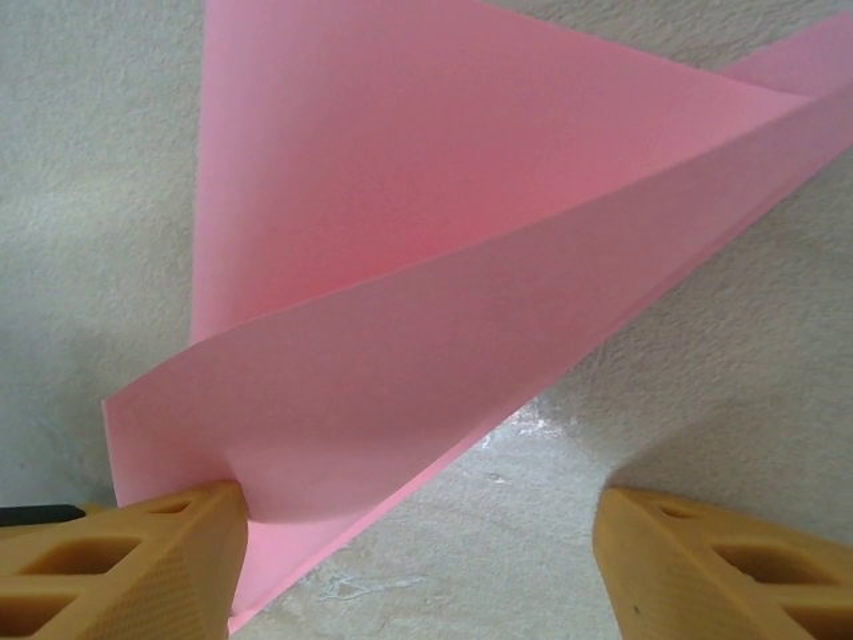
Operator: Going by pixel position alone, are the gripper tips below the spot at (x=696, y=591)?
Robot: No.
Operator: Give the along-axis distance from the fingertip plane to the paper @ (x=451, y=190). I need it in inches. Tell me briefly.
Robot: The paper: 0.3 in.
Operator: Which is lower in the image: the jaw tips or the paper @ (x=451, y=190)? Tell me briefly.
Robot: In the image, the jaw tips appear lower than the paper @ (x=451, y=190).
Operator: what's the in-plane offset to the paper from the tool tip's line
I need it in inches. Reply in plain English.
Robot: 0.1 in to the right and 2.1 in up in the gripper's frame.
